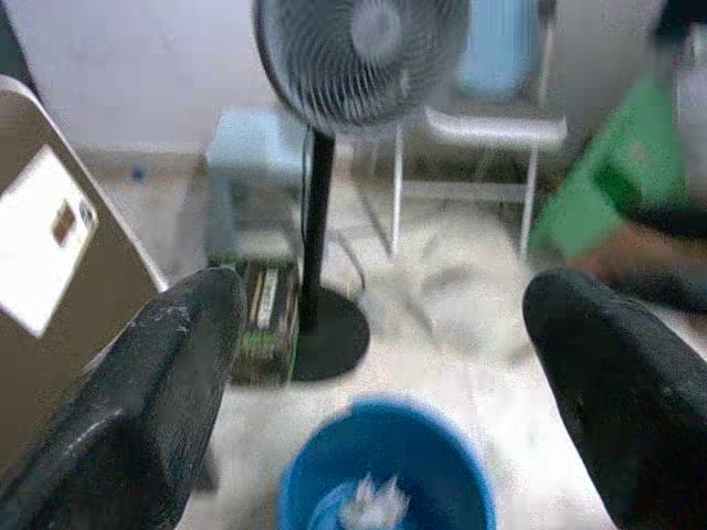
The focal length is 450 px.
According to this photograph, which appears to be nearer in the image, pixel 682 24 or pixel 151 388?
pixel 151 388

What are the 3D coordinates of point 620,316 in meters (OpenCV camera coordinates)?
(0.043, 0.008, 0.073)

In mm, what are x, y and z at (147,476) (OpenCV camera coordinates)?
(-29, 29, 61)

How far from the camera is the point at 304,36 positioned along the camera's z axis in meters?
0.486

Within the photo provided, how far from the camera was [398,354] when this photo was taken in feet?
3.265

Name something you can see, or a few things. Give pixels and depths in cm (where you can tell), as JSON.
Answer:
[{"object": "bucket", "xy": [387, 457]}, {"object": "paper", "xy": [370, 504], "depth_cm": 75.8}]

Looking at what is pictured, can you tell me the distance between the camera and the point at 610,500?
72mm

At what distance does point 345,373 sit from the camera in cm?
93.4

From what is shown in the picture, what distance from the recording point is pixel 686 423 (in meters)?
0.058

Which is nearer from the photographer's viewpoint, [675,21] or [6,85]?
[6,85]

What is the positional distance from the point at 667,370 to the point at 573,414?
2.4 centimetres

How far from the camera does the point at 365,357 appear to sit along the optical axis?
38.43 inches

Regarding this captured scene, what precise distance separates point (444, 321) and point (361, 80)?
2.257ft

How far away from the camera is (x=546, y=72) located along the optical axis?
3.975 feet

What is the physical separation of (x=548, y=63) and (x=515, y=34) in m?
0.150

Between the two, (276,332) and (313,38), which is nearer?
(313,38)

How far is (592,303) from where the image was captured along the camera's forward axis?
7.9 cm

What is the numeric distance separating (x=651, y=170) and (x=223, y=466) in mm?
1034
